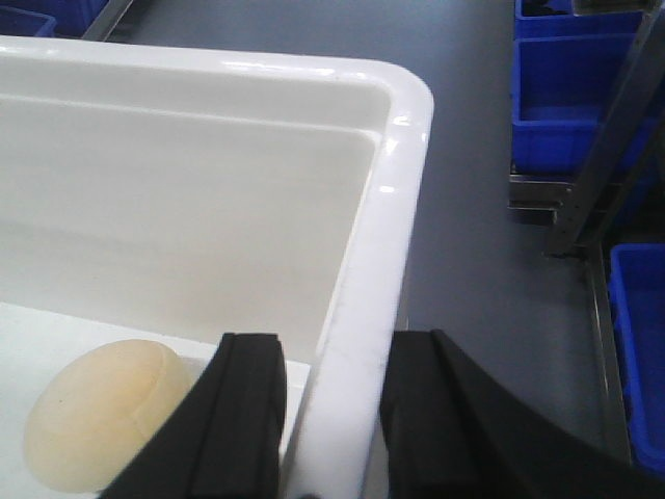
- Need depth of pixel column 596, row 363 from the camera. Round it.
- 42 inches.
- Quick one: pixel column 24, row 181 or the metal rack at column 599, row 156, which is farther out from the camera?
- The metal rack at column 599, row 156.
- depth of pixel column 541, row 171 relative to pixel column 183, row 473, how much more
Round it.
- 43 inches.
